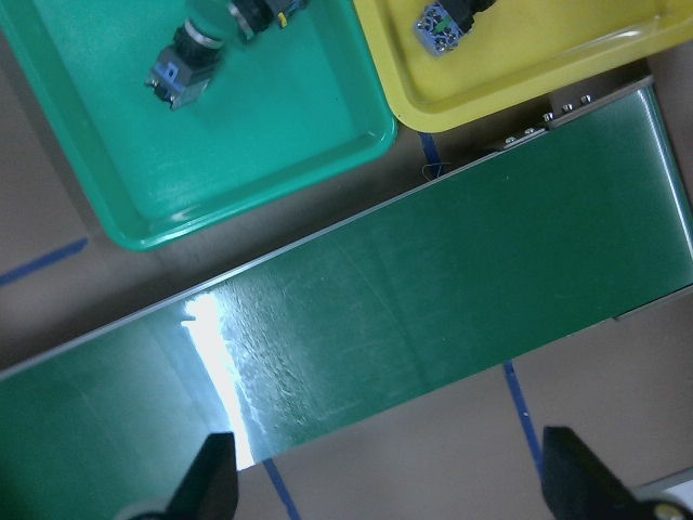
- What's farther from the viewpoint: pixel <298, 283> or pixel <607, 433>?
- pixel <607, 433>
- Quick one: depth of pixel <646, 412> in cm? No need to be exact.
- about 47cm
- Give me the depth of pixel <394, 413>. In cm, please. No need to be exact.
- about 47cm
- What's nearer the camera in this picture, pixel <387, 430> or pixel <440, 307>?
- pixel <440, 307>
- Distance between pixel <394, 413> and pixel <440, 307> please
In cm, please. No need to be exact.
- about 15cm
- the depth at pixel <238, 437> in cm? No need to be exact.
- about 39cm
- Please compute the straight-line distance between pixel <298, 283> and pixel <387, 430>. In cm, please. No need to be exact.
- about 19cm
